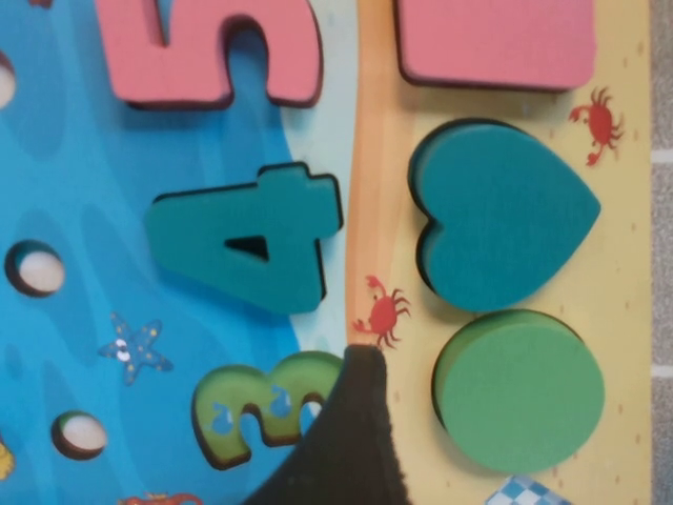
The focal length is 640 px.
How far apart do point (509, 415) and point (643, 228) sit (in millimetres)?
46

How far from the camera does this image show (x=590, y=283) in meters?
0.131

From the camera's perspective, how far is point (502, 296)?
12.5 centimetres

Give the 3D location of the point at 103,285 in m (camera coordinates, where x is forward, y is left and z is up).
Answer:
(0.132, 0.048, -0.005)

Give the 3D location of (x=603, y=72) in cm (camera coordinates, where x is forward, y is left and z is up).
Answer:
(12.0, -4.9, 3.5)

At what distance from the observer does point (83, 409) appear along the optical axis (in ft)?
0.461

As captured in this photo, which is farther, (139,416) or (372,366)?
(139,416)

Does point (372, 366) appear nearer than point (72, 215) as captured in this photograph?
Yes

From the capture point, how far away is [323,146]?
123mm

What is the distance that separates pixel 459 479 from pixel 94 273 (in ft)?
0.296

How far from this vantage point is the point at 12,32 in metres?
0.120

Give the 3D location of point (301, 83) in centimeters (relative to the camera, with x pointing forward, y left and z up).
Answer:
(11.3, 0.7, 3.1)

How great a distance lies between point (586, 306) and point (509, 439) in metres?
0.031

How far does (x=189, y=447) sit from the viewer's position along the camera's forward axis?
0.467ft

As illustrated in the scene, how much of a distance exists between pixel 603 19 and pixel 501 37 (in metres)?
0.021

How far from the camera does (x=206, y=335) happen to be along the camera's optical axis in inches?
5.31

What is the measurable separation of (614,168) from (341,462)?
0.085 metres

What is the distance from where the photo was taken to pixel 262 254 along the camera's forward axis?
0.124m

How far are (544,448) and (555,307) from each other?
0.029 metres

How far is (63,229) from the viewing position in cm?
12.9
